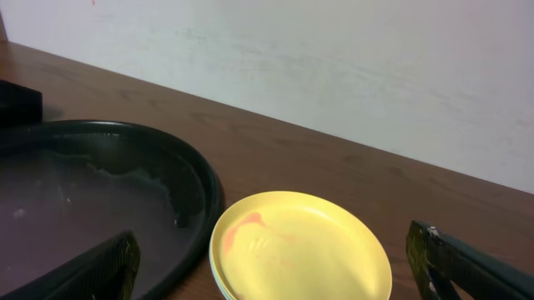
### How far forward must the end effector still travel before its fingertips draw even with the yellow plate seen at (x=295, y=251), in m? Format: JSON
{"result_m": 0.160}

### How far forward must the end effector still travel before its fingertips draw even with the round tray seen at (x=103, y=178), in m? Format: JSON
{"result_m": 0.235}

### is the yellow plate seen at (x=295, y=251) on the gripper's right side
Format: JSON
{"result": true}

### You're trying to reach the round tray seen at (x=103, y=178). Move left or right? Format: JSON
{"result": "left"}

